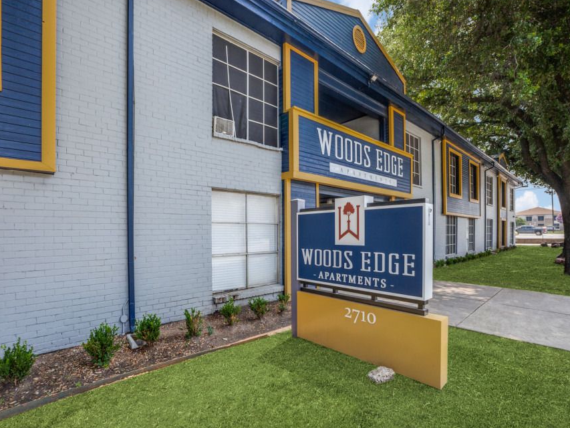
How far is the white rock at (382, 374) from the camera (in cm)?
307.6
